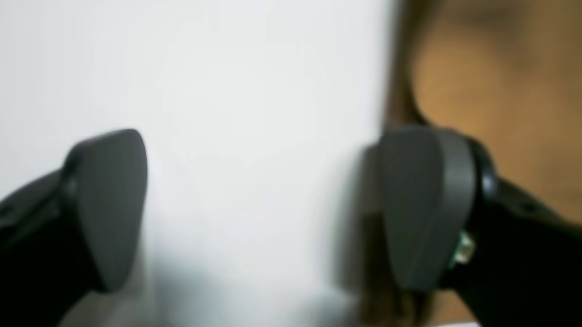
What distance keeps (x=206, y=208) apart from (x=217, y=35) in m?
0.055

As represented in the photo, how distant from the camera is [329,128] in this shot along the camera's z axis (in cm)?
12.4

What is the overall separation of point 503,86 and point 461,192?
69 mm

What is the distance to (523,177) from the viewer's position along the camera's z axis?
13.5 centimetres

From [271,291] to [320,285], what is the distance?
18 millimetres

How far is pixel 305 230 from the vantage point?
13.6cm

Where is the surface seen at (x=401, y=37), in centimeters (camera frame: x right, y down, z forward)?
(3.2, -3.7, 11.7)

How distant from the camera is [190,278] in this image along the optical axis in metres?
0.138

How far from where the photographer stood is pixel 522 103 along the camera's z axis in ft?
0.420

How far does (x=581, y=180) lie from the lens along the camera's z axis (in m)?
0.136

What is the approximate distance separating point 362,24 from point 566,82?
6.9 centimetres

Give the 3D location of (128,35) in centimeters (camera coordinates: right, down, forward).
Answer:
(-4.5, -3.5, 10.7)

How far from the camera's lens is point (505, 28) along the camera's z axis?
0.117m

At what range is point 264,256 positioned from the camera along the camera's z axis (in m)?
0.138

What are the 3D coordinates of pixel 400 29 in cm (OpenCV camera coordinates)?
(3.2, -3.9, 11.6)

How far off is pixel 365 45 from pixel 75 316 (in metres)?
0.137

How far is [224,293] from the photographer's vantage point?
14.2 cm

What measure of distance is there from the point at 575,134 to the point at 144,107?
13.7 cm
